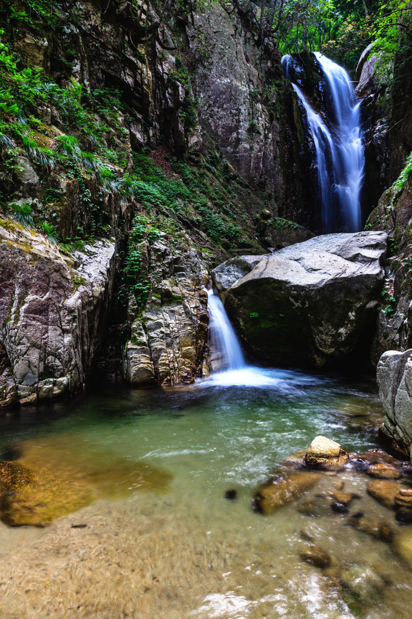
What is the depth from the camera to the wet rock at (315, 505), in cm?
272.1
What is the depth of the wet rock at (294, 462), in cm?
353.1
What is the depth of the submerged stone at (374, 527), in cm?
243.2
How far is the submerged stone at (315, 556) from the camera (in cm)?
218.4
